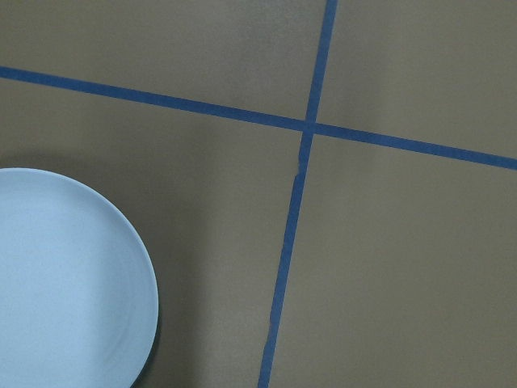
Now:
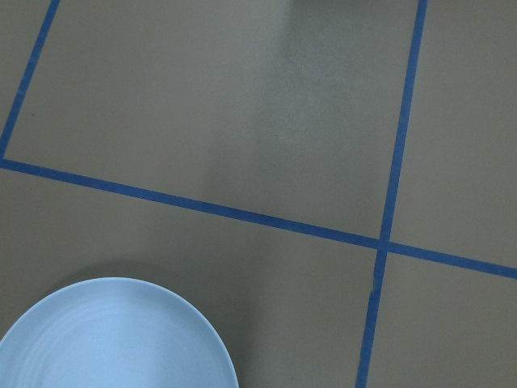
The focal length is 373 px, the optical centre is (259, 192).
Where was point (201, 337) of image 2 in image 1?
[115, 227]
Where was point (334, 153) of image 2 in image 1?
[257, 26]
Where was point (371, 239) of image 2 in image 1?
[298, 121]
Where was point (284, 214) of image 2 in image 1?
[202, 97]
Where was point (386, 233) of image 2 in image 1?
[312, 114]
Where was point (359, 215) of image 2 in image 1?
[283, 95]
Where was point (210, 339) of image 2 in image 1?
[123, 227]
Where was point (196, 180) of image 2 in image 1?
[101, 61]
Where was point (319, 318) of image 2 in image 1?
[242, 205]
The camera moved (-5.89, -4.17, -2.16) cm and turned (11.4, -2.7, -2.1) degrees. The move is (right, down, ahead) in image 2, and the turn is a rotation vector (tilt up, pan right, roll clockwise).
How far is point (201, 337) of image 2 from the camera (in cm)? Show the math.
Same point in image 1: (115, 227)
Lens distortion: small
Corrected for the turn = (115, 227) rotated by (-11.4, 2.7, 2.1) degrees = (127, 298)
Disparity in x = 127 − 201 = -74 px
Pixels from centre = 127 − 259 = -132 px
Depth = (focal length × move right − pixels from centre × move ahead) / disparity = (373 × (-5.89) − (-132) × (-2.16)) / (-74) = (-2196.97 − 285.12) / (-74) = -2482.09 / (-74) = 33.5 cm
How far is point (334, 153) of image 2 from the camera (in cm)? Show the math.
Same point in image 1: (257, 26)
Lens distortion: small
Corrected for the turn = (257, 26) rotated by (-11.4, 2.7, 2.1) degrees = (279, 109)
Disparity in x = 279 − 334 = -55 px
Pixels from centre = 279 − 259 = 20 px
Depth = (focal length × move right − pixels from centre × move ahead) / disparity = (373 × (-5.89) − 20 × (-2.16)) / (-55) = (-2196.97 − (-43.2)) / (-55) = -2153.77 / (-55) = 39.2 cm
